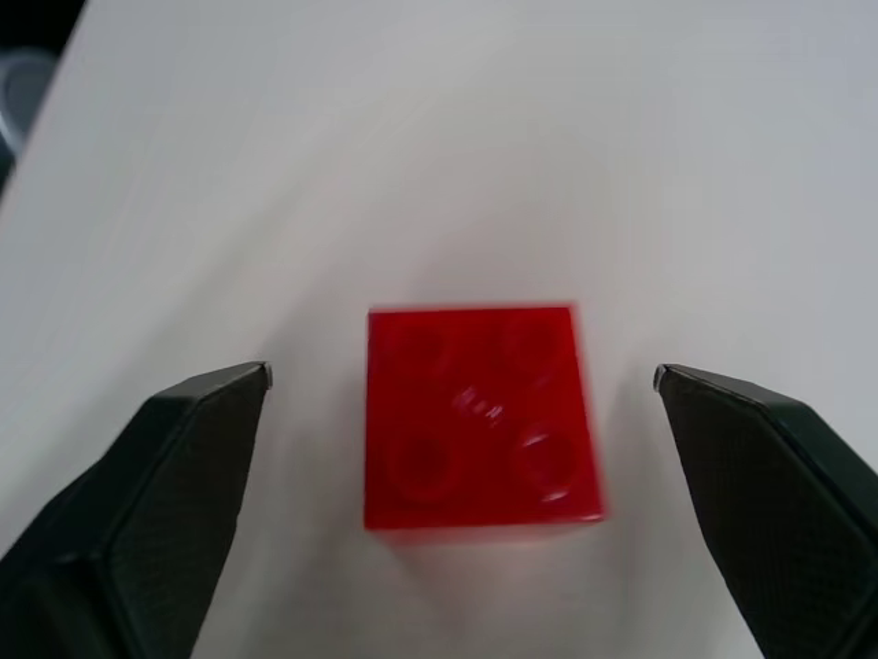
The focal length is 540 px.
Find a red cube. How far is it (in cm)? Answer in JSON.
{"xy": [480, 438], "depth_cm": 7.7}
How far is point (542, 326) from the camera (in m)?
0.085
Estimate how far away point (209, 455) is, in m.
0.074
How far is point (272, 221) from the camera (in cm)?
13.0
